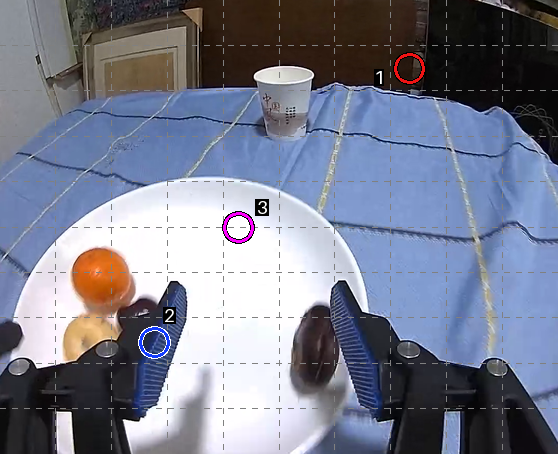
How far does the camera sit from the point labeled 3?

Maybe 27 cm.

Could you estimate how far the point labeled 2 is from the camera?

Depth: 8 cm.

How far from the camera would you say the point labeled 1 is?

The depth is 100 cm.

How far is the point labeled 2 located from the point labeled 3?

Roughly 19 cm.

